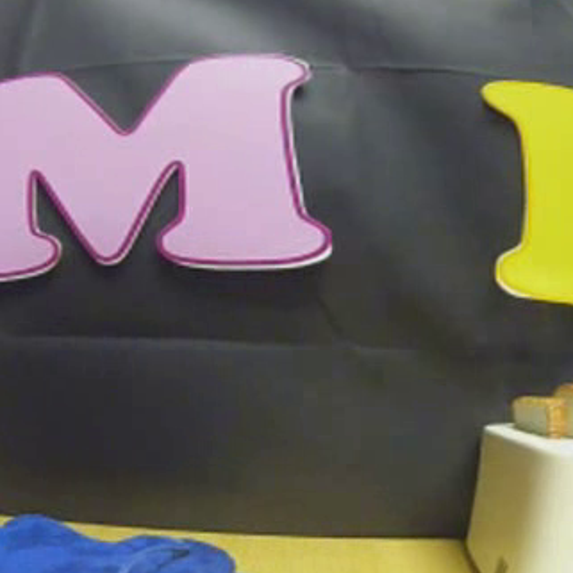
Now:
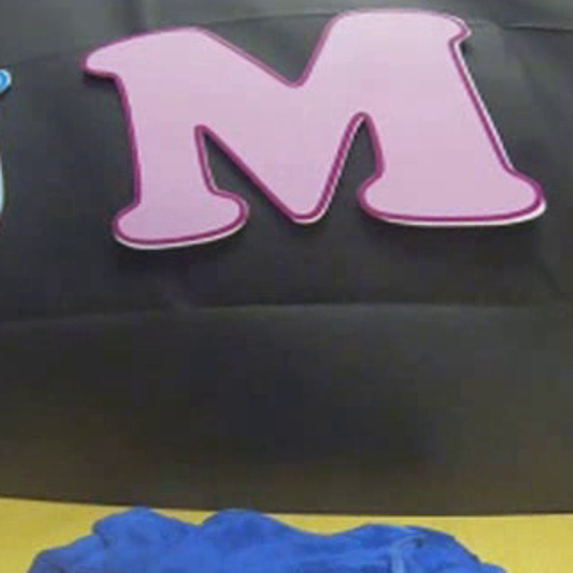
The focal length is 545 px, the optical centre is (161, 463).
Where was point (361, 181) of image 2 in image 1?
[163, 226]
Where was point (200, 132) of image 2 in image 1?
[34, 177]
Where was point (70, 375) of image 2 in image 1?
out of view
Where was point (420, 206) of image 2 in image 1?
[211, 250]
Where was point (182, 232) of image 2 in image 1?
[3, 269]
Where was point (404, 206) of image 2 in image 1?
[196, 250]
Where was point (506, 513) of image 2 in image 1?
[291, 534]
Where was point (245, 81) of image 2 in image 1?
[83, 128]
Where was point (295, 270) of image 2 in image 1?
[99, 305]
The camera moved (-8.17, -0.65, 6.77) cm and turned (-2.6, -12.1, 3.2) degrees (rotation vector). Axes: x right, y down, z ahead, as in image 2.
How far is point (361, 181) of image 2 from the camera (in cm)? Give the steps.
Same point in image 1: (163, 226)
Lens distortion: too large to triangulate
Estimated depth ~ 35.7 cm
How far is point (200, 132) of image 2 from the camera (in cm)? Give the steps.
Same point in image 1: (34, 177)
Lens distortion: too large to triangulate
Estimated depth ~ 37.6 cm
